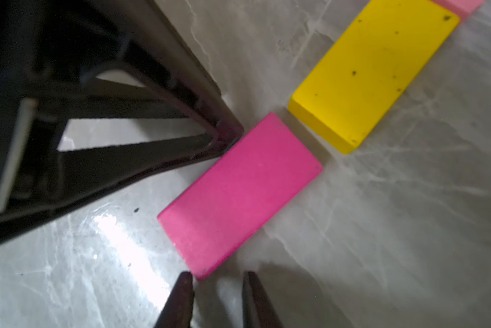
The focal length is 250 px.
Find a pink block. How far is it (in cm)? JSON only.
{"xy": [267, 168], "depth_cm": 9.2}
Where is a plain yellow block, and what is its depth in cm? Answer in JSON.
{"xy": [362, 76], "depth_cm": 9.2}
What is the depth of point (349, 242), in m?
0.10
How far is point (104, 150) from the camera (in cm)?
7.6
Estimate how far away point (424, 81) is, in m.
0.10
